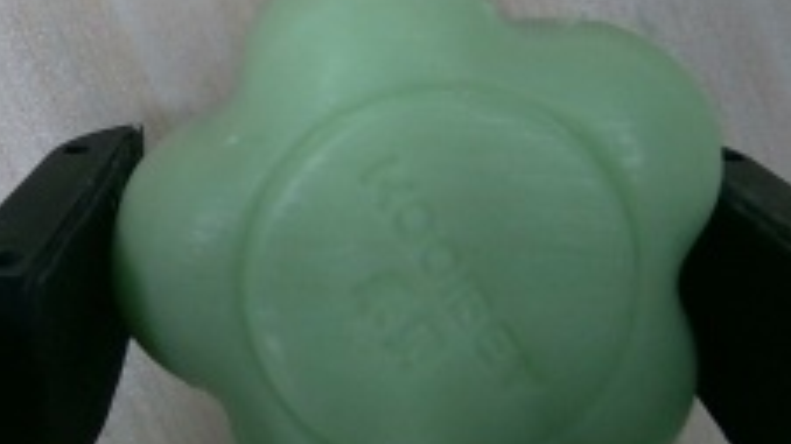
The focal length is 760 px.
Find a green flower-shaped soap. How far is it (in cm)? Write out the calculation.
Location: (411, 232)
Edges: (120, 213), (673, 282)
Size in pixels = sqrt((673 - 120)**2 + (282 - 213)**2) = 557 px
Actual size ~ 5.4 cm
Distance from the camera = focal length * actual size / size in pixels = 760 * 5.4 / 557 = 7.4 cm
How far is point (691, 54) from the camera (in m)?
0.108
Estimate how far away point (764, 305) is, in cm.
7.3
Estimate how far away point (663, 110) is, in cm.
7.2
